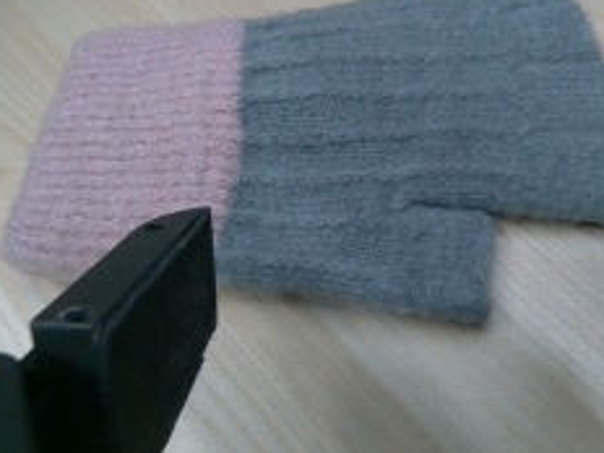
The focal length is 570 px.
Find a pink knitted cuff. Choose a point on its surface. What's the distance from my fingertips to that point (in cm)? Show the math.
Where the fingertips would meet: pixel (416, 230), depth ≈ 11.2 cm
Pink knitted cuff: pixel (144, 108), depth ≈ 15.3 cm
Ahead = object depth − fingertip depth = 15.3 − 11.2 = 4.1 cm
Right of the fingertips ≈ -7.0 cm
Down from the fingertips ≈ -3.1 cm
Distance = √(ahead² + right² + down²) = √(4.1² + (-7.0)² + (-3.1)²) = 8.7 cm
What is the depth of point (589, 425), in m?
0.119
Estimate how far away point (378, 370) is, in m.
0.129
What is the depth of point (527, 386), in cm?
12.4
